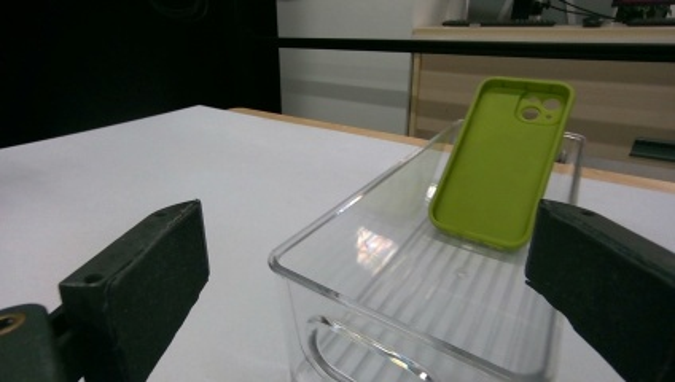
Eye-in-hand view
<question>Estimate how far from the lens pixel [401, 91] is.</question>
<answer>About 153.5 cm</answer>
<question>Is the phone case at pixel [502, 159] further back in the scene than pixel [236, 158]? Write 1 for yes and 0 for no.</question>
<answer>0</answer>
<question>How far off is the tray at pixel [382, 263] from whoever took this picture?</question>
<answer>About 24.0 cm</answer>
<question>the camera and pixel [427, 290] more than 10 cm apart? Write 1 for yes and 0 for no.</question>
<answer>1</answer>
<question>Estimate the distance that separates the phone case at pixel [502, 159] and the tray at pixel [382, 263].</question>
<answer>About 13.4 cm</answer>
